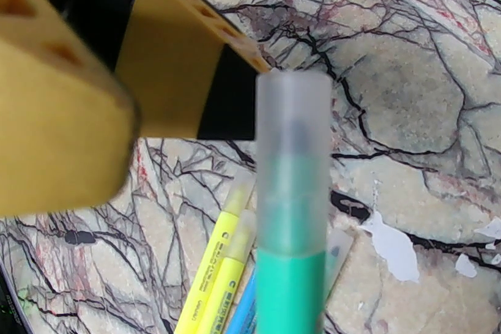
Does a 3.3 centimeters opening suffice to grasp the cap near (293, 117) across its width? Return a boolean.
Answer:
true
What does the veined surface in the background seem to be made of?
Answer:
It seems to be made of marble or a similar stone.
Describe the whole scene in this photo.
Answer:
A green marker with a translucent end stands out in the foreground, with yellow and blue pens lying behind it. They are on a pale surface with dark, branching veins and some reddish streaks. A yellow and black gripper part fills the upper left.
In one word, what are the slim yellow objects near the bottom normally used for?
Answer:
Highlighting
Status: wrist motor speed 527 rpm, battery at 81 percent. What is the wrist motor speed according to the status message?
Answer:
527 rpm
